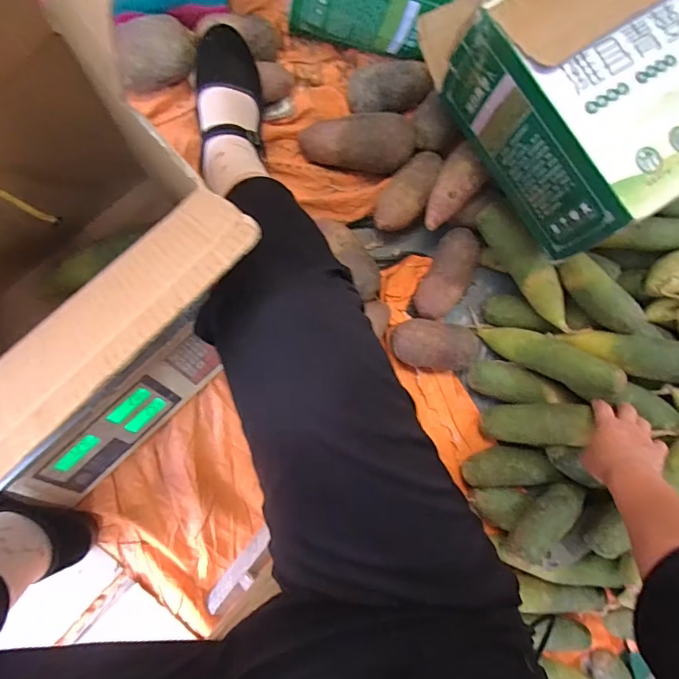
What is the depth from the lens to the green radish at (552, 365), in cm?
65.7
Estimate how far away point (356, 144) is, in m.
0.615
